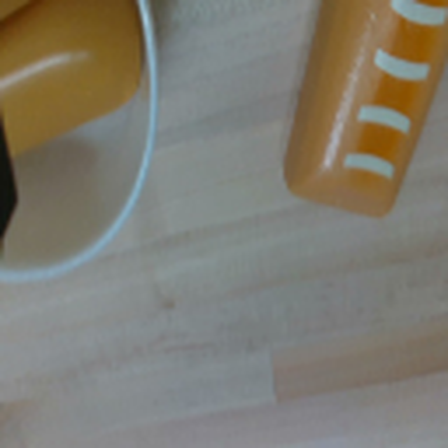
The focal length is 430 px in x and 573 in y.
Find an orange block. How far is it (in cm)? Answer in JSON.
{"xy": [369, 96], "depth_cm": 15.5}
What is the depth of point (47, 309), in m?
0.233
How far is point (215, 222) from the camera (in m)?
0.211
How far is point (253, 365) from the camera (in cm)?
25.8
